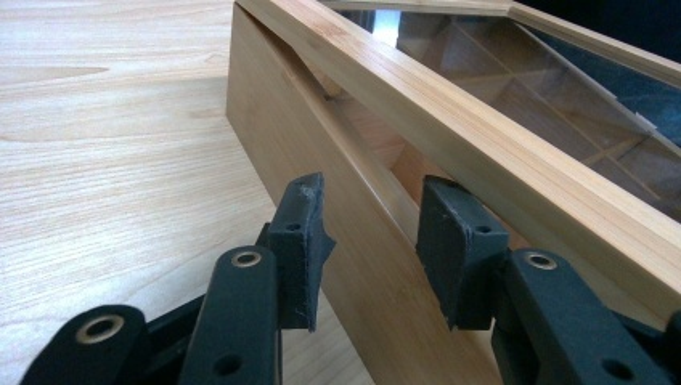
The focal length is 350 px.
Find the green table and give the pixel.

not found

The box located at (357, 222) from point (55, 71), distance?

approx. 21.2 centimetres

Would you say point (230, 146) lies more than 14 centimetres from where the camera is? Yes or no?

yes

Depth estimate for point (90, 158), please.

approx. 17.9 centimetres

